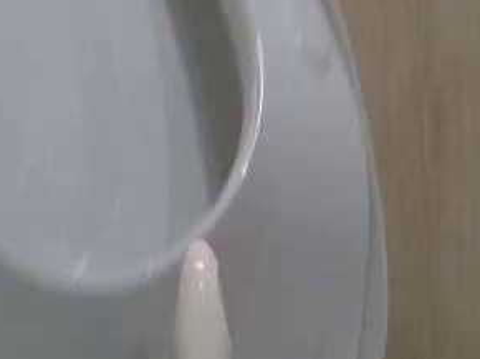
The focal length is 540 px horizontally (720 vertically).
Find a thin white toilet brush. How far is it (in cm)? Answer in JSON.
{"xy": [197, 339], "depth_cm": 18.4}
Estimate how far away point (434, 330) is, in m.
0.62
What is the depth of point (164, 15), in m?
0.35
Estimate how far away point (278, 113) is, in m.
0.29
